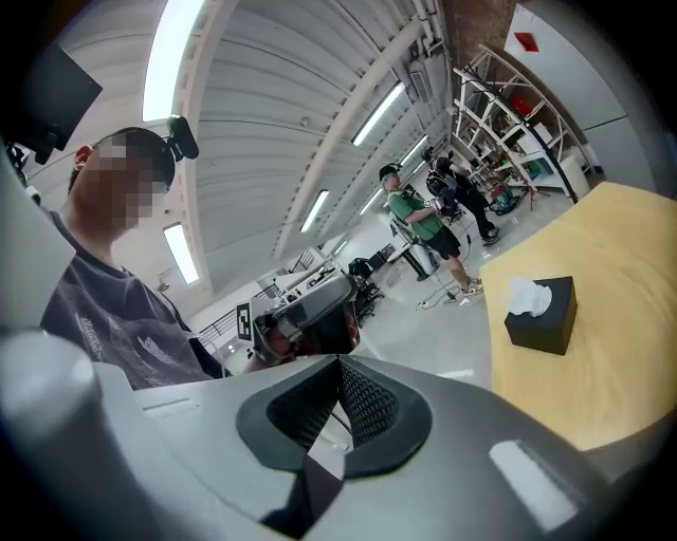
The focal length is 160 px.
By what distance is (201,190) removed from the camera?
1347mm

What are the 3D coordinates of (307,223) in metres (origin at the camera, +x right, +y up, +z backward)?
(-0.690, 1.093, -3.362)

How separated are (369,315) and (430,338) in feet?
6.948

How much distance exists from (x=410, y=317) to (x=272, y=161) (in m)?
2.928

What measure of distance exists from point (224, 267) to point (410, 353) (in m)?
3.408

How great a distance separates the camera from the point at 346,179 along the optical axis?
3533mm

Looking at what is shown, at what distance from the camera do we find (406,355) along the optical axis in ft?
5.082

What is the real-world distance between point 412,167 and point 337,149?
11.612 ft

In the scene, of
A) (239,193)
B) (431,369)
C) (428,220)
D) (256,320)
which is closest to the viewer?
(256,320)

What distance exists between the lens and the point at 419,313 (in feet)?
6.845

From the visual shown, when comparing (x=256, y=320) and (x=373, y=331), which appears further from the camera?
(x=373, y=331)

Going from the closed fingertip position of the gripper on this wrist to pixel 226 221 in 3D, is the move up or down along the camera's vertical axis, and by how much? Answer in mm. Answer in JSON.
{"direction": "up", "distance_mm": 830}

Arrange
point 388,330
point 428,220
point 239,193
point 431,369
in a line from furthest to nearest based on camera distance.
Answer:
point 388,330
point 239,193
point 428,220
point 431,369

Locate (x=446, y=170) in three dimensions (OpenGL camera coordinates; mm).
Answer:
(1439, 1373, -1670)

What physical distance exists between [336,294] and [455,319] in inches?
70.21

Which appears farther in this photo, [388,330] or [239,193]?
[388,330]

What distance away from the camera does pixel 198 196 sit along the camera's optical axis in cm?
136.1

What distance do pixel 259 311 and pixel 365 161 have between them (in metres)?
4.284

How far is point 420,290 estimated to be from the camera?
8.752 ft

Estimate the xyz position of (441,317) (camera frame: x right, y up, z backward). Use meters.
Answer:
(1.183, -0.509, -1.621)

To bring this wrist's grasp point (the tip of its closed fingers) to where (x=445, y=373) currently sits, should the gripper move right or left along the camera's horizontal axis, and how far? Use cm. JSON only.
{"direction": "right", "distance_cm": 84.3}

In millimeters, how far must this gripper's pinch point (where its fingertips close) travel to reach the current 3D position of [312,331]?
91

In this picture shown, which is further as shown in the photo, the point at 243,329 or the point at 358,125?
the point at 358,125

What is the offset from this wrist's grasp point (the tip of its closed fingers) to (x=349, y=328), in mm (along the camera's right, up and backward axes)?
(21, -17, -90)

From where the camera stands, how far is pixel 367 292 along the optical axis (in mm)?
4166

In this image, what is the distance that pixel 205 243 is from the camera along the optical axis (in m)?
1.978

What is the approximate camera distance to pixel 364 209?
459.5cm
